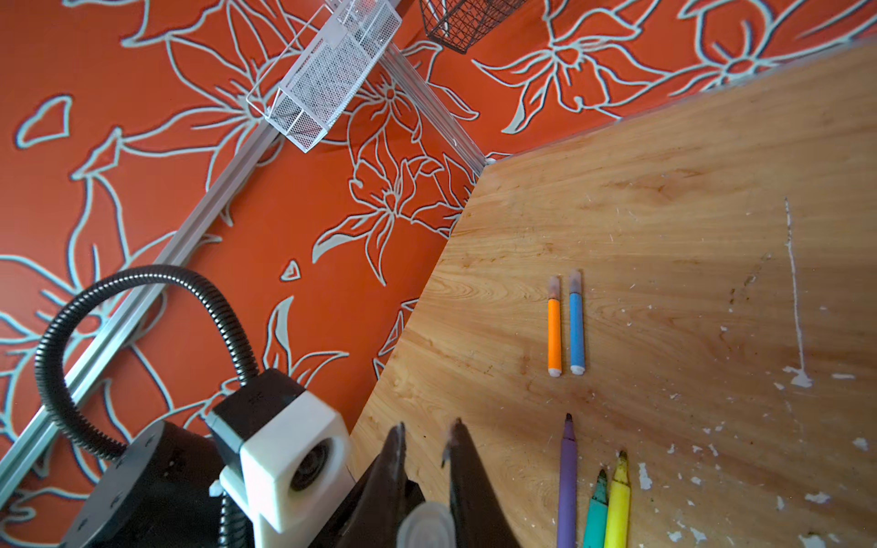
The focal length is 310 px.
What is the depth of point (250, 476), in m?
0.106
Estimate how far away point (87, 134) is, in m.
0.440
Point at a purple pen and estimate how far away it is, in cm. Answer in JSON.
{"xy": [567, 446], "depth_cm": 32.0}
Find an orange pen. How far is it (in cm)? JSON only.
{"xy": [555, 280], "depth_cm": 44.6}
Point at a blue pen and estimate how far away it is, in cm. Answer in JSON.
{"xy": [577, 311], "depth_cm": 39.3}
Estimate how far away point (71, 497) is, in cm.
44.2
